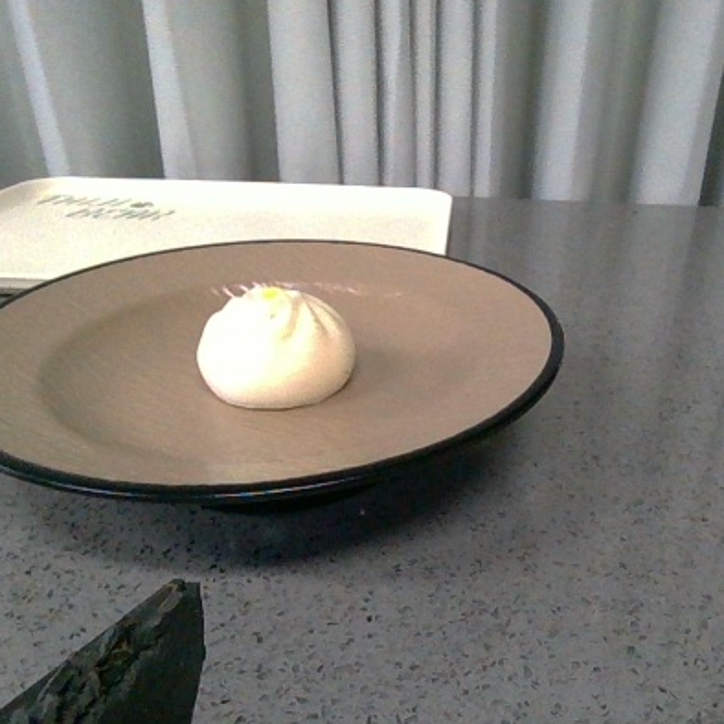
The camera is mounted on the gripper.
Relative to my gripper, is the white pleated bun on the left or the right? Should be left.
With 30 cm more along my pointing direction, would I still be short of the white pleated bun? No
